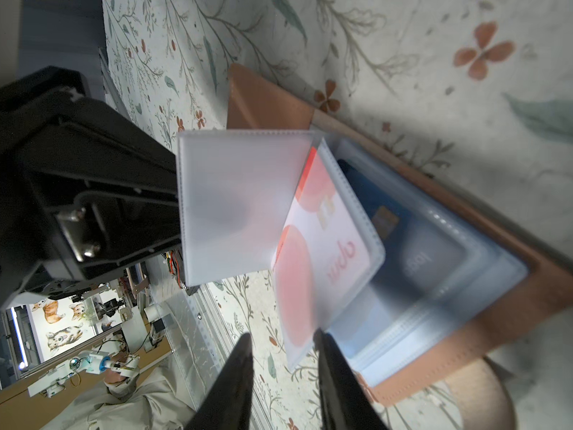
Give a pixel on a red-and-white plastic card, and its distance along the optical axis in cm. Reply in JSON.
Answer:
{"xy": [335, 245], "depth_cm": 8.2}

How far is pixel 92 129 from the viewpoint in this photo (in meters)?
0.096

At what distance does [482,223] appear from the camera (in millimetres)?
75

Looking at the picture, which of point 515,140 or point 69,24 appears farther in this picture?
point 69,24

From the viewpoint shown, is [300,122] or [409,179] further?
[300,122]

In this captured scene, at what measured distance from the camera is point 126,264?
0.118 metres

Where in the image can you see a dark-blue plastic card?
[405,242]

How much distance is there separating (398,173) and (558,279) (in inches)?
1.99

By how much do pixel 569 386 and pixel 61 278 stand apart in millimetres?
184

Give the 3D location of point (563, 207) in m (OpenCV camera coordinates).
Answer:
(0.073, -0.002, 0.062)

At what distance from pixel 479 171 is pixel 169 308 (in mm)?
606

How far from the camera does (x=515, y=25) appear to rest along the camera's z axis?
0.060 m

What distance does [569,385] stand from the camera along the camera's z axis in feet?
0.236

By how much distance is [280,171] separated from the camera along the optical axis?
3.72 inches

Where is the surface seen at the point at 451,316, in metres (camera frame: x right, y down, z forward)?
(0.056, 0.032, 0.081)

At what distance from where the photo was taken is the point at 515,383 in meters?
0.082

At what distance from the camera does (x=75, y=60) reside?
400 millimetres

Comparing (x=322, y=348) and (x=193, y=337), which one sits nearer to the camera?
(x=322, y=348)

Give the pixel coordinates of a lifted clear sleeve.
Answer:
(238,200)

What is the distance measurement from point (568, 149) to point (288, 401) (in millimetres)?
246
